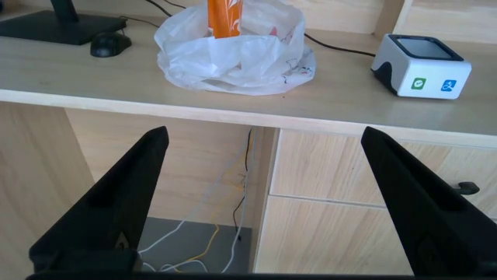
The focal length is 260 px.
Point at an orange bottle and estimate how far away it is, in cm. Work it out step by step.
Position in the image: (228, 22)
Edge pixels: (209, 19), (241, 19)
Size in pixels = 241 - 209 = 32 px
True size ~ 5.5 cm
Depth = focal length * true size / size in pixels = 260 * 5.5 / 32 = 44.7 cm
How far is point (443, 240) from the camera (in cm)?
7.6
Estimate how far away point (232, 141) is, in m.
0.96
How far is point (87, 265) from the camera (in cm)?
6.2
